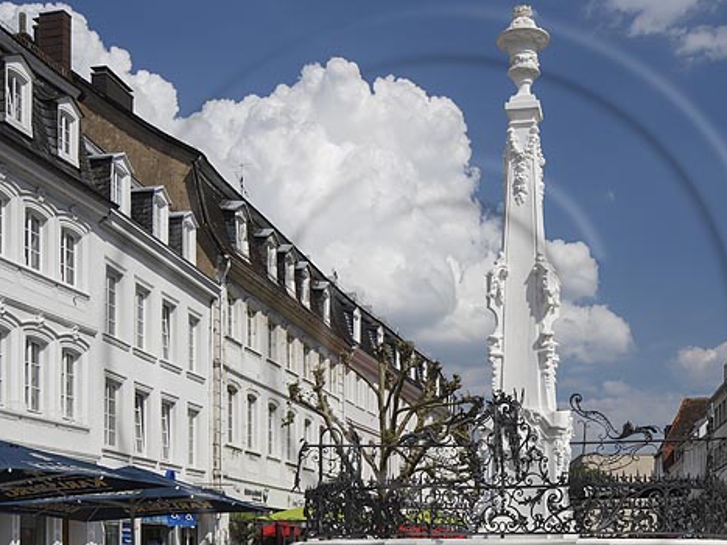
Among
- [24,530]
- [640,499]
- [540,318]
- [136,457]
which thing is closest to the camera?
[640,499]

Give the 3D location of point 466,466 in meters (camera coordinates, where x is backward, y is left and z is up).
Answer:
(-14.98, -1.08, -2.04)

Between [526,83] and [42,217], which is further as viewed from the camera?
[42,217]

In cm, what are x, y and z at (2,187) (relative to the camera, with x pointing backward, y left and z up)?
(-2757, 681, 159)

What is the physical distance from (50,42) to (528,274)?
2360cm

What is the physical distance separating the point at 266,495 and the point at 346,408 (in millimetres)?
12187

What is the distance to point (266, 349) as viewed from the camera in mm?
47090

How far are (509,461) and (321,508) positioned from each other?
198cm

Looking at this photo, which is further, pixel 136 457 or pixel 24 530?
pixel 136 457

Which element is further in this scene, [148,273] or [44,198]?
[148,273]

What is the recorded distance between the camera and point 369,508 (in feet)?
47.0

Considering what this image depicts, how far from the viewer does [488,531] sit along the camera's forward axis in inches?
540

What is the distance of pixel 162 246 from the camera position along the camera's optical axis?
119ft

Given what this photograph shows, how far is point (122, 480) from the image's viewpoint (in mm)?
18564

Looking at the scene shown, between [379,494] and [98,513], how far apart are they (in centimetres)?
1062

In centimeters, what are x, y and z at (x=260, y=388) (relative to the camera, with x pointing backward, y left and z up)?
(-4607, 329, -373)

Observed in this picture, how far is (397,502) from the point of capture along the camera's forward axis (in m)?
14.1

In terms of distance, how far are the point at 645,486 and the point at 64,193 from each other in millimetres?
19797

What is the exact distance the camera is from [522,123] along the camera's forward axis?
17590 millimetres

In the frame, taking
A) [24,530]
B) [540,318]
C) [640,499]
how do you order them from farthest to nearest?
[24,530] → [540,318] → [640,499]

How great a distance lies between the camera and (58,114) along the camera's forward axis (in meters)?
31.1

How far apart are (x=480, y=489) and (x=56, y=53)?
26492 mm

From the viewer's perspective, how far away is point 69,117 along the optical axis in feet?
103
